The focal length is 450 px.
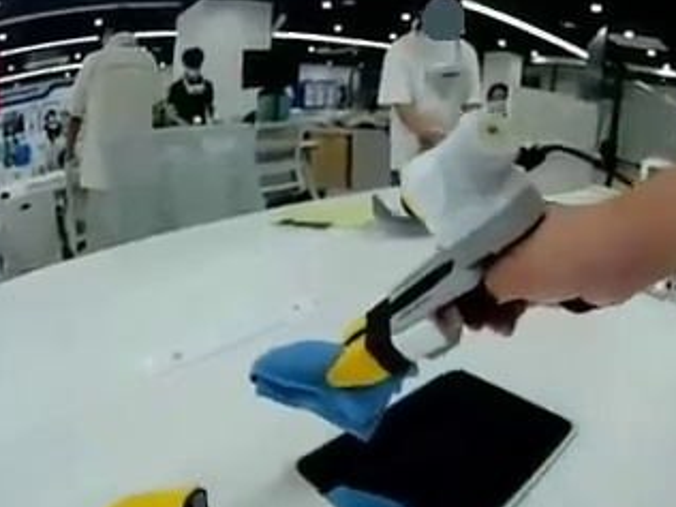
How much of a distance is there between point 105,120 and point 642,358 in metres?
2.30

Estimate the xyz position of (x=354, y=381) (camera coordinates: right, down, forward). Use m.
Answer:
(0.009, 0.086, 0.299)

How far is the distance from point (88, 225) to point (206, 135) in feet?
5.51

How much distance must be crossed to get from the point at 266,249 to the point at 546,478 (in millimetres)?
729

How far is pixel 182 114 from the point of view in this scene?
13.005 feet

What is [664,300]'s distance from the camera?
2.134ft

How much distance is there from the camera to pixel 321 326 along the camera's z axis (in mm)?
617

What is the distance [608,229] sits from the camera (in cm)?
21.1

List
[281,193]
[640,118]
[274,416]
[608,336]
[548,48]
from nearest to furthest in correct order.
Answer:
[274,416], [608,336], [281,193], [640,118], [548,48]

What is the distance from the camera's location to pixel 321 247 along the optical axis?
0.94 m

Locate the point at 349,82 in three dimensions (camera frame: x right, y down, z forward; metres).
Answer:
(0.069, -2.339, 5.955)

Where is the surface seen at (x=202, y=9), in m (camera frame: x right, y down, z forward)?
(-2.052, -3.308, 5.438)

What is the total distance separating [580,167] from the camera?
1.61 m

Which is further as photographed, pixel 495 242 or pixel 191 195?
pixel 191 195

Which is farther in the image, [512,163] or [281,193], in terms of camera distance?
[281,193]

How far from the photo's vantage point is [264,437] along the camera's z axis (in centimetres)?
40.8

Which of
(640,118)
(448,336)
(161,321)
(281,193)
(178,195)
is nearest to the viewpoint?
(448,336)

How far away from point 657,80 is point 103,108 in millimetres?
6111

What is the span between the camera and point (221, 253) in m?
0.94

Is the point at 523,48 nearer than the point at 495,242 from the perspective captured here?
No

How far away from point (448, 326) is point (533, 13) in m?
6.22

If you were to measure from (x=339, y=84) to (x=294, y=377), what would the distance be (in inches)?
240.90

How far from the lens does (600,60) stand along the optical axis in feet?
6.41
